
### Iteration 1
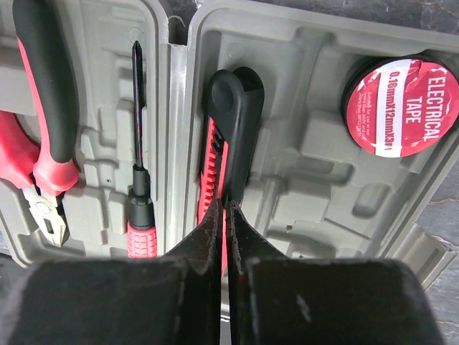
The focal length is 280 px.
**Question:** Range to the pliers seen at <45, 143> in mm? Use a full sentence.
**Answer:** In this image, the depth of the pliers seen at <45, 143> is roughly 152 millimeters.

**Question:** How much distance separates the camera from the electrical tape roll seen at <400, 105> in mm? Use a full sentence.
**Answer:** By my estimate, the electrical tape roll seen at <400, 105> is 117 millimeters from the camera.

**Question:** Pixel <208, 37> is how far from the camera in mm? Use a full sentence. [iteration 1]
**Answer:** Seen from the camera, pixel <208, 37> lies at a depth of 120 millimeters.


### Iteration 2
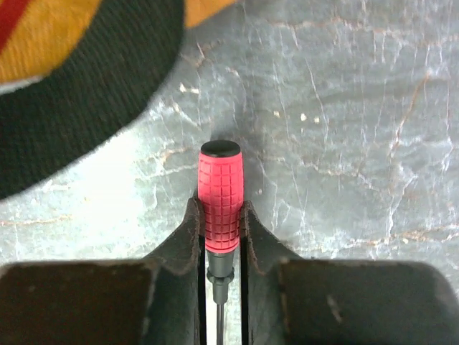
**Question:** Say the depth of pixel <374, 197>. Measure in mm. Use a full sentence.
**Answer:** The depth of pixel <374, 197> is 159 millimeters.

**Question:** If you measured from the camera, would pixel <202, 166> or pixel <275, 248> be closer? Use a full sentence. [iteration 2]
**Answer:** Of pixel <202, 166> and pixel <275, 248>, the camera is closer to pixel <275, 248>.

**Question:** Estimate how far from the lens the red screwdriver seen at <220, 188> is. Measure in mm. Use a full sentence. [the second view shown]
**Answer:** From the lens, the red screwdriver seen at <220, 188> is about 129 millimeters away.

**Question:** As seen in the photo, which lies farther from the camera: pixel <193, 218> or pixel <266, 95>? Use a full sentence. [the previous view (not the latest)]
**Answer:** From the camera's viewpoint, the farther of pixel <193, 218> and pixel <266, 95> is pixel <193, 218>.

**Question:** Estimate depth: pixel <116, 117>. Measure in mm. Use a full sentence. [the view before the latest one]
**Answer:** By my estimate, pixel <116, 117> is 143 millimeters from the camera.

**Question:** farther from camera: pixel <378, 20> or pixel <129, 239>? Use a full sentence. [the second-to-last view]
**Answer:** Of the two, pixel <378, 20> and pixel <129, 239>, the farther is pixel <129, 239>.

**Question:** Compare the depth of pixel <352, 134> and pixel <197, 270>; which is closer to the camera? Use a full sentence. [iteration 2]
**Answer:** Between pixel <352, 134> and pixel <197, 270>, the one closer to the camera is pixel <197, 270>.

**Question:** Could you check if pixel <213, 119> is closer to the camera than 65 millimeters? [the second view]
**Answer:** No.

